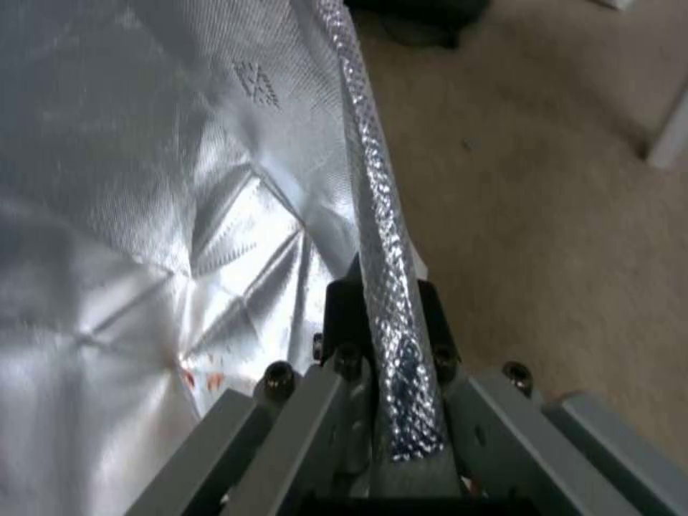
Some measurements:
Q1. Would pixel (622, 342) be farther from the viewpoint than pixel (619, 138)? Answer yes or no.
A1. no

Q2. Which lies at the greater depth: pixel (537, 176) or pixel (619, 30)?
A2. pixel (619, 30)

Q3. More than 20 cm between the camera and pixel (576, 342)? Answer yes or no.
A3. yes

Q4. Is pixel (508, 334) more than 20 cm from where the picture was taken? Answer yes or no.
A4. yes

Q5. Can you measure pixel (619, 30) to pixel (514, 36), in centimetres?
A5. 23.6 cm

